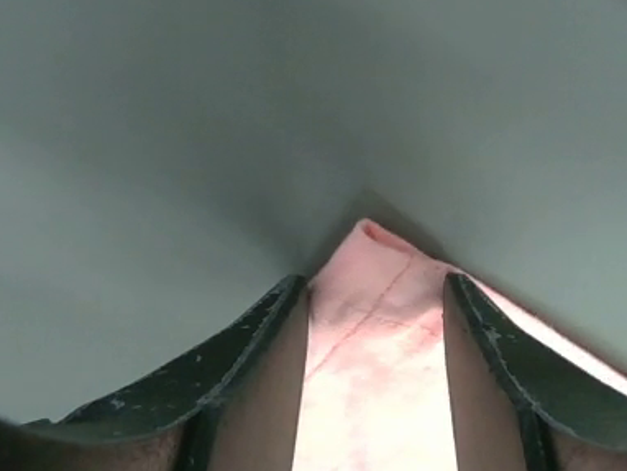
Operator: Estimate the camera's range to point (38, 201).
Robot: 15.2 cm
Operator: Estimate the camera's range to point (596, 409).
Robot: 7.4 cm
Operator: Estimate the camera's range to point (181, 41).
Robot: 12.8 cm
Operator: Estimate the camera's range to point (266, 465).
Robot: 9.8 cm
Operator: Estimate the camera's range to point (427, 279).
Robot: 14.7 cm
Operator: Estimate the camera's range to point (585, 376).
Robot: 8.7 cm
